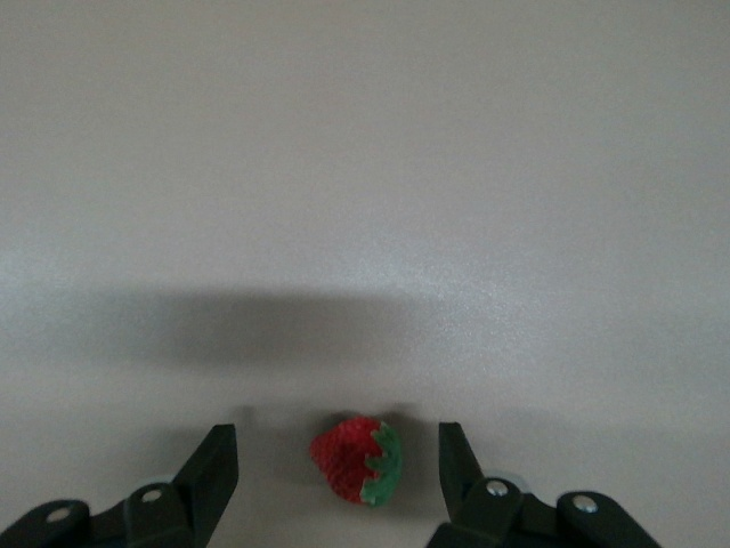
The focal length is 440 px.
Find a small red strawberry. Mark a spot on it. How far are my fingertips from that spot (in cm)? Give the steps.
Where the fingertips would meet: pixel (338, 436), depth ≈ 16.4 cm
Small red strawberry: pixel (356, 456), depth ≈ 17.1 cm
Forward = object depth − fingertip depth = 17.1 − 16.4 = 0.7 cm
Right of the fingertips ≈ 0.6 cm
Down from the fingertips ≈ 1.0 cm
Distance = √(forward² + right² + down²) = √(0.7² + 0.6² + 1.0²) = 1.4 cm
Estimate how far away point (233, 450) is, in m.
0.148
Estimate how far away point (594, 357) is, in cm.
19.3
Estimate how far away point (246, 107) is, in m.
0.201
